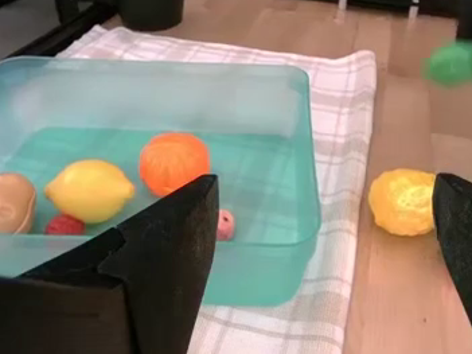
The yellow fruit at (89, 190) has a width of 4.5 cm.
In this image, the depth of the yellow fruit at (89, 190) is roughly 28.2 cm.
